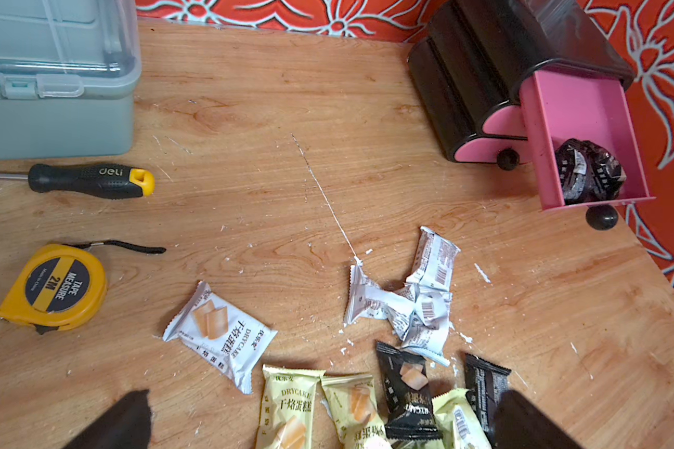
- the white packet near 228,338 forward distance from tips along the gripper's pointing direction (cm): 15.3
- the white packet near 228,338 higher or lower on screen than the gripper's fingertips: higher
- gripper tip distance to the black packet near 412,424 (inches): 9.8
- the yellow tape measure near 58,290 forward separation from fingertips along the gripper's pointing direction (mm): 149
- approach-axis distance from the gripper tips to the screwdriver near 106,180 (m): 0.231
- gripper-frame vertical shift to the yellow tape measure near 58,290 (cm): 8.5 down
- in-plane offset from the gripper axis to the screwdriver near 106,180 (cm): 19.1 to the left / 3.4 down
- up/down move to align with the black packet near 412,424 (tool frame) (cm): 20.0 down
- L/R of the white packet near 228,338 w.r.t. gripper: left
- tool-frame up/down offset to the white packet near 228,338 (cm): 13.6 down
